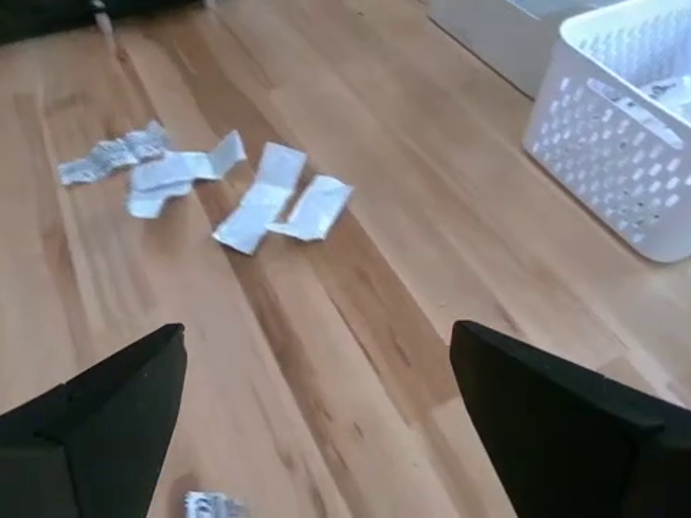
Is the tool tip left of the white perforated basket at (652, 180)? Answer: yes
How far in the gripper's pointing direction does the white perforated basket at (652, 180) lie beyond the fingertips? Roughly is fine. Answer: about 16 cm
